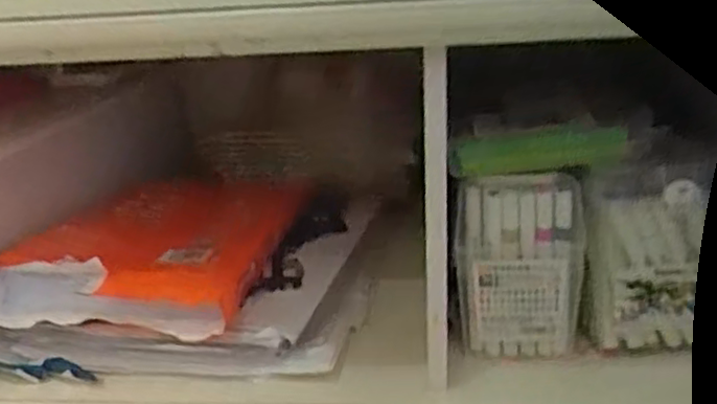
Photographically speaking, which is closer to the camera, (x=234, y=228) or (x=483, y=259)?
(x=483, y=259)

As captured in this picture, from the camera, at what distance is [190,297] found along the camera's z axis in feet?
1.901

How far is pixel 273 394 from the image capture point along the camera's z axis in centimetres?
59.0

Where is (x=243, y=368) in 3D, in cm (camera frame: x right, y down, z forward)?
(-9.8, 14.2, 61.0)

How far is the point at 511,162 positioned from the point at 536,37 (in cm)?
14.8

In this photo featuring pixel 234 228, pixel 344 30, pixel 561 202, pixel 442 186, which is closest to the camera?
pixel 344 30

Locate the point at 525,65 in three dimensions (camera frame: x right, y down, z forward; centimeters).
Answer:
(11.7, -9.6, 50.2)

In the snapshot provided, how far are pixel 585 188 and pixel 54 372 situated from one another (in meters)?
0.475

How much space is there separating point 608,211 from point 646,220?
29 millimetres

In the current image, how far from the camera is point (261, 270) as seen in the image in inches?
27.79

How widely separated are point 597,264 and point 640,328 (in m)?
0.070

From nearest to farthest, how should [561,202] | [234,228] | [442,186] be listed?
[442,186] < [561,202] < [234,228]

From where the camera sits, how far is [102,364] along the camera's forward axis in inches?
24.62

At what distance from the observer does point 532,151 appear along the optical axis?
590mm

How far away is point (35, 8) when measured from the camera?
0.464 metres

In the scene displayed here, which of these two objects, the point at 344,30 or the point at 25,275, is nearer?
the point at 344,30

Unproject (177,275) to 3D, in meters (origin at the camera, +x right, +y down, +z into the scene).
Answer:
(-0.154, 0.062, 0.607)

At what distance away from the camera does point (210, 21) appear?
467 millimetres

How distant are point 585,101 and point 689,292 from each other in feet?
0.586

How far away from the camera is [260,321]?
616 millimetres

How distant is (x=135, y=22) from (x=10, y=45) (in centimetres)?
9.4

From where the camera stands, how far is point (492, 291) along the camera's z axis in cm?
59.7
